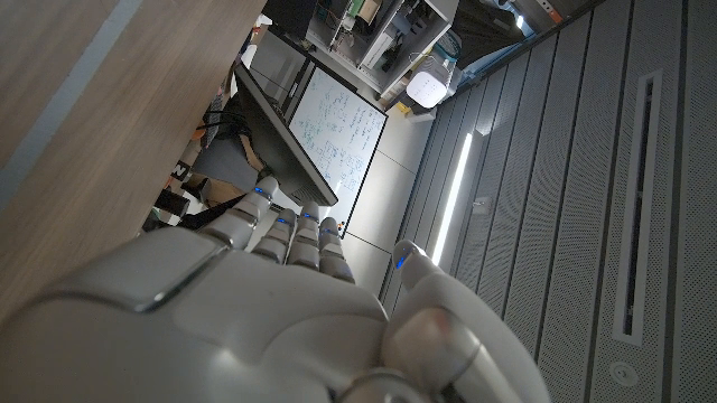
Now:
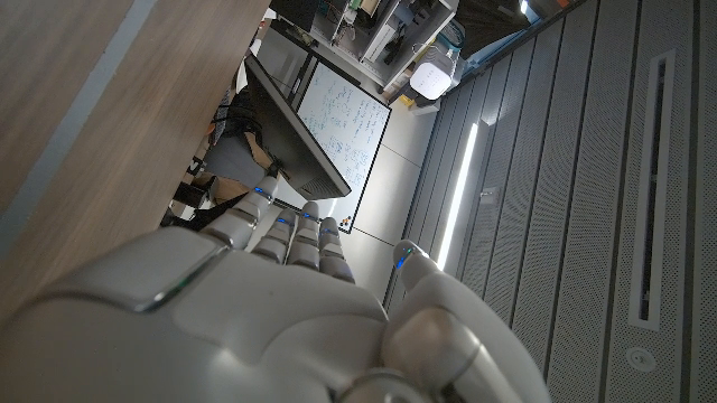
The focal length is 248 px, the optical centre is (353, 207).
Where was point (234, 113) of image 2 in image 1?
[228, 117]
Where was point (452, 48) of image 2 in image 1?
[448, 58]
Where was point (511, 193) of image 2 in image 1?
[503, 203]
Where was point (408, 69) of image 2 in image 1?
[405, 77]
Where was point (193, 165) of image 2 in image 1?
[180, 170]
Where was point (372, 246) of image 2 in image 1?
[366, 251]
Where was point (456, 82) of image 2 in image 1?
[452, 91]
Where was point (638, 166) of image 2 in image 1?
[624, 182]
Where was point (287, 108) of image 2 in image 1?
[276, 117]
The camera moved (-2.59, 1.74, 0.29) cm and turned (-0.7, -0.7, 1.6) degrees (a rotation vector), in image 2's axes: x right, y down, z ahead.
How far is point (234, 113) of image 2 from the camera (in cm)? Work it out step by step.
In image 1: (228, 117)
Lens distortion: small, but non-square pixels can throw off triangulation
Depth by eye ≈ 132.7 cm
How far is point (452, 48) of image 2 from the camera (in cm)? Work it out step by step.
In image 1: (448, 58)
Lens distortion: small, but non-square pixels can throw off triangulation
Depth by eye ≈ 202.1 cm
